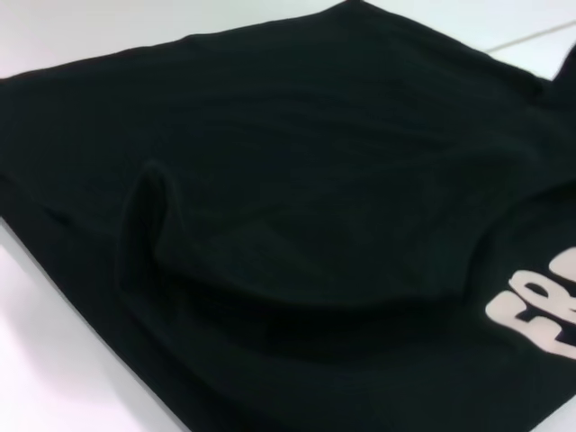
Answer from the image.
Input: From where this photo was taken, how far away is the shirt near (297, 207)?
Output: around 13.6 inches
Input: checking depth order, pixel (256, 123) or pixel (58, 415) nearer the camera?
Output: pixel (58, 415)
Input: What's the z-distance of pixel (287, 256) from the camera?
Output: around 12.2 inches
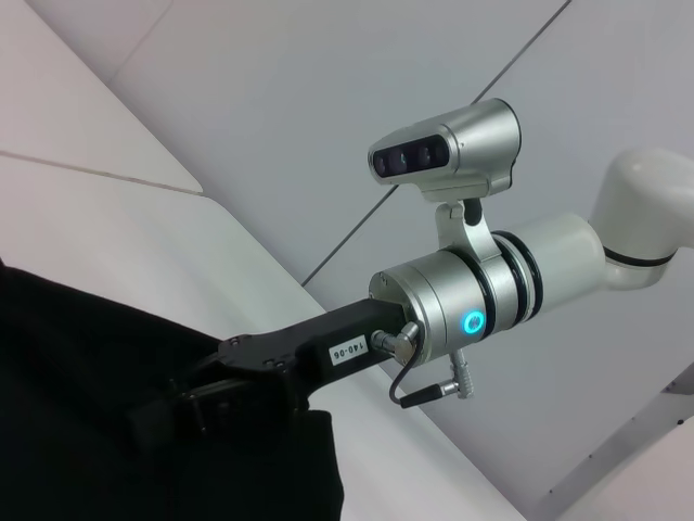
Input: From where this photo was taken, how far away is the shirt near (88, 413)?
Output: around 13.0 inches
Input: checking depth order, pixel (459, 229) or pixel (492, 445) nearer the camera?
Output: pixel (459, 229)
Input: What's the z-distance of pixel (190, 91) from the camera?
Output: around 34.7 inches
